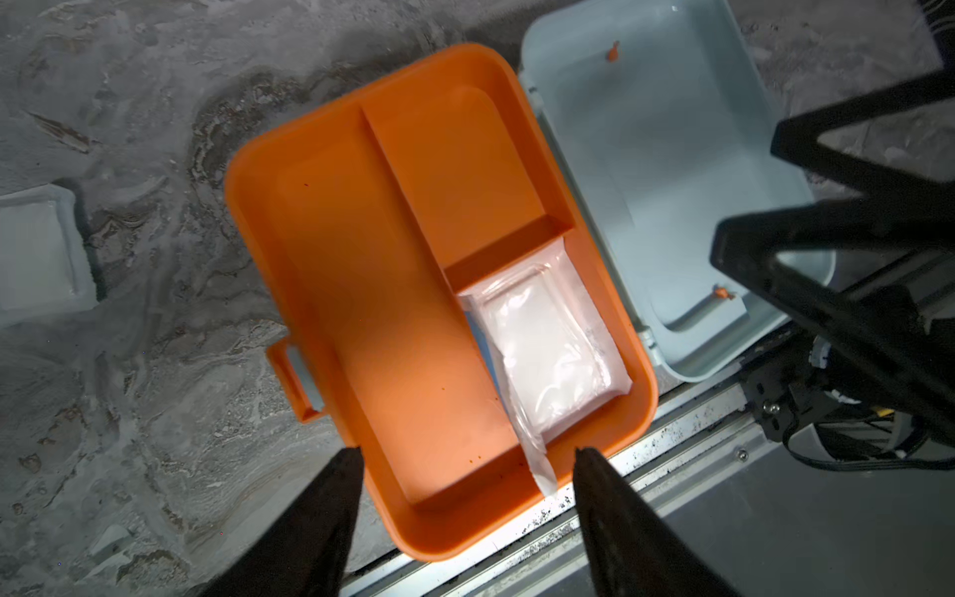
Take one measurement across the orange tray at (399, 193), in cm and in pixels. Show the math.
True size ≈ 22.2 cm
Opposite edges: (349, 94), (540, 498)
Size in pixels = √((540 − 349)² + (498 − 94)²) = 447 px
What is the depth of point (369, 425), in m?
0.190
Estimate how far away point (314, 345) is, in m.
0.170
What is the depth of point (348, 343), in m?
0.190
